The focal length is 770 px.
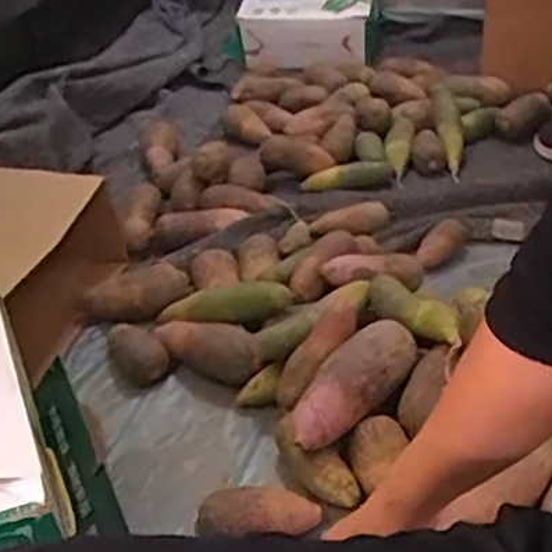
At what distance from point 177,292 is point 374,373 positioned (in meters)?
0.451

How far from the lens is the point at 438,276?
125.7 centimetres

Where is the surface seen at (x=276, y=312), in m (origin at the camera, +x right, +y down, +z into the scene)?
(0.000, 0.052, 1.090)

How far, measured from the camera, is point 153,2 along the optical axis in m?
2.203

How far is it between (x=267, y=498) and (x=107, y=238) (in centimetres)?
67.7

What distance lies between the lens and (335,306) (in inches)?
40.00

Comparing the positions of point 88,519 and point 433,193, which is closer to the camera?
point 88,519

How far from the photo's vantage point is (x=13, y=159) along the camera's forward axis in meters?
1.500

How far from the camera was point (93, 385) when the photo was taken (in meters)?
1.117

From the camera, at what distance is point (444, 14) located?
87.56 inches

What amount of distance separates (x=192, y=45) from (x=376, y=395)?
1.599 meters

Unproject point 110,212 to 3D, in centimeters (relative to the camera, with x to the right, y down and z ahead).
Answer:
(-28.4, -10.8, 135.9)

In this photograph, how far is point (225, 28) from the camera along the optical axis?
233.4 centimetres

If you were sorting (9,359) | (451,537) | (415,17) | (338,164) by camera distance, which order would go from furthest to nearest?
(415,17), (338,164), (9,359), (451,537)

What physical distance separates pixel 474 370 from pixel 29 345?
96.1 cm

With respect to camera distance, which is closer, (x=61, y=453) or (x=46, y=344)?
(x=61, y=453)

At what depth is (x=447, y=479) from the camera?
0.512 m

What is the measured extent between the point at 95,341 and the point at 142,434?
8.87 inches

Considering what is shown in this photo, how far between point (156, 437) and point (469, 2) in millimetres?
1655

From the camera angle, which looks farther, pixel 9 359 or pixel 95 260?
pixel 95 260

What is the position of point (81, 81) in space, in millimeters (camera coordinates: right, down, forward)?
(-443, -440, 1831)

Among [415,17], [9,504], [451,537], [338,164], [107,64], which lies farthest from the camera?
[415,17]

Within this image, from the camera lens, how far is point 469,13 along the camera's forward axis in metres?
2.154
